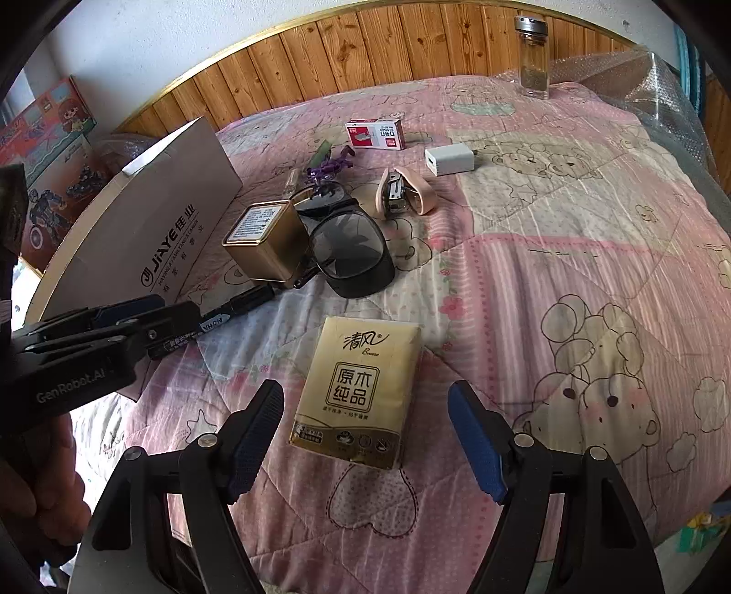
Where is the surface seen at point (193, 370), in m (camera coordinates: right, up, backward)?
(-0.135, -0.047, -0.187)

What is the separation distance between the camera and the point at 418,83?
461 mm

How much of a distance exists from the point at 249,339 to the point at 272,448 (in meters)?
0.08

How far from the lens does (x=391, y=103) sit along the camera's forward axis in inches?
15.78

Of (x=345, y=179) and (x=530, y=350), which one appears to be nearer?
(x=530, y=350)

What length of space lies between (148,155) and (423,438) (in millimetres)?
481

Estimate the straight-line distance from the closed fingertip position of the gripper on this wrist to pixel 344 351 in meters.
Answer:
0.02

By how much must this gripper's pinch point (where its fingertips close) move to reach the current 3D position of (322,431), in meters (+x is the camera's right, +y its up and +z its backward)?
(-0.021, -0.021, 0.005)

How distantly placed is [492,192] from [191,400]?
30.2 cm

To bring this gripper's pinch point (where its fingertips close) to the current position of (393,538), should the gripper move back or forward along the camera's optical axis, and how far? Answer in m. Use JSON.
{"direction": "back", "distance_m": 0.024}

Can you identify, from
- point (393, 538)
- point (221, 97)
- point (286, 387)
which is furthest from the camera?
point (221, 97)

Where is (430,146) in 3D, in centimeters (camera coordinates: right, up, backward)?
(7.5, 19.0, -28.2)

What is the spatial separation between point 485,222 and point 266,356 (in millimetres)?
190

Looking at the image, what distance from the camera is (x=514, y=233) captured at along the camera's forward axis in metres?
0.19

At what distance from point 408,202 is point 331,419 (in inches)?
7.28

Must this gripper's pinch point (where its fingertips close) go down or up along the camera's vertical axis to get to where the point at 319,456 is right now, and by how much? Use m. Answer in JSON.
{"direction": "down", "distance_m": 0.043}

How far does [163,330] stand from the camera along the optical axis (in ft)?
0.39

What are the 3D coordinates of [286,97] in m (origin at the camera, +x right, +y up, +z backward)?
(-0.199, 0.536, -0.540)

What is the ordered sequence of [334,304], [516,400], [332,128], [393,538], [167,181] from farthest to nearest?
1. [332,128]
2. [167,181]
3. [334,304]
4. [516,400]
5. [393,538]

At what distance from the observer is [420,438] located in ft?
0.43

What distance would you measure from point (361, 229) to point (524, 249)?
0.13 m

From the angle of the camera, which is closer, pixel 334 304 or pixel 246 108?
pixel 334 304

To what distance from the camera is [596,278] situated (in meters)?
0.15

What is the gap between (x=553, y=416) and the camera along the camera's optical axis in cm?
11.8

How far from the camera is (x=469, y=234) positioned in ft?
0.65

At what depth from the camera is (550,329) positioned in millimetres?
143

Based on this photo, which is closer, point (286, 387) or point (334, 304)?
point (286, 387)
